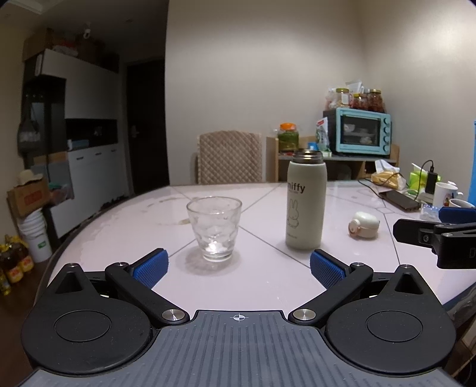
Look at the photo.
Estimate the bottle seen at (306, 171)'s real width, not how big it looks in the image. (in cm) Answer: Around 6.1 centimetres, I'd say.
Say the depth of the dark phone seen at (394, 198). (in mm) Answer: It's roughly 571 millimetres from the lens.
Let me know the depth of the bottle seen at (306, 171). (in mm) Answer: I'd estimate 323 millimetres.
